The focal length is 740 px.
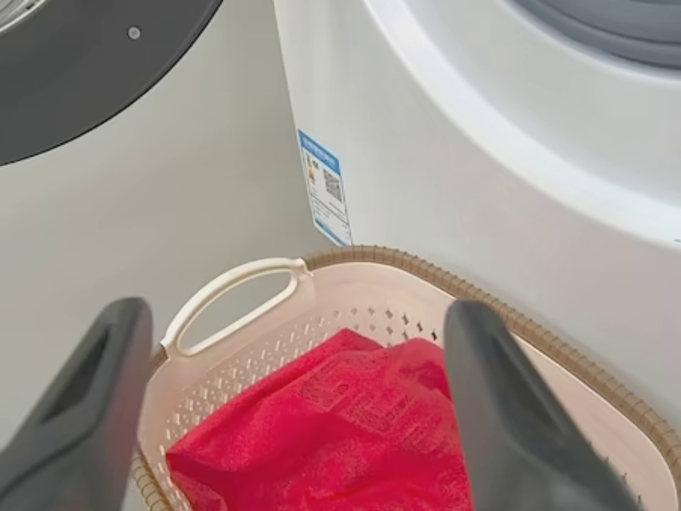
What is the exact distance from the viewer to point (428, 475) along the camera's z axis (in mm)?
375

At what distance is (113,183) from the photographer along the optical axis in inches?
31.56

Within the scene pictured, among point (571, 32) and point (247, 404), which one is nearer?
point (571, 32)

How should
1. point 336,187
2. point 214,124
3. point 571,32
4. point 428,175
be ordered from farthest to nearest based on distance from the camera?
point 214,124 > point 336,187 > point 428,175 > point 571,32

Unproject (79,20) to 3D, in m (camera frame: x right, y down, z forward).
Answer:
(-0.152, -0.137, 0.413)

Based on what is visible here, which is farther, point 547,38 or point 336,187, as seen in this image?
point 336,187

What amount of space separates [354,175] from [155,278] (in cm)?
23.5

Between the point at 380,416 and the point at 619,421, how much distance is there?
116 mm

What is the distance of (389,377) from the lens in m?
0.382

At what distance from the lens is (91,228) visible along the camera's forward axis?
0.745 m

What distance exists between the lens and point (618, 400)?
0.383m

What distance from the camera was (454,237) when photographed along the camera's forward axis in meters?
0.476

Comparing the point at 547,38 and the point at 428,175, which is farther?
the point at 428,175

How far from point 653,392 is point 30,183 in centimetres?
68.1

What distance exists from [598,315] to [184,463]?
23.0cm

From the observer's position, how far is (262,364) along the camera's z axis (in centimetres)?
48.8

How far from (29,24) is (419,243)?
0.943 ft

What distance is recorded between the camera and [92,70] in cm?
43.8

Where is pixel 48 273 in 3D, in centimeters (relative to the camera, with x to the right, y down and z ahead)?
(-28.1, 1.8, 70.0)

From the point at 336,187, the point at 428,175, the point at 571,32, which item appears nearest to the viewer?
the point at 571,32

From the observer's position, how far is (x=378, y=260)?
0.480 m

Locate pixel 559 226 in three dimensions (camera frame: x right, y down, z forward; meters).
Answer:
(0.111, -0.015, 0.388)

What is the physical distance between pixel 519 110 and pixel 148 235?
1.461 feet
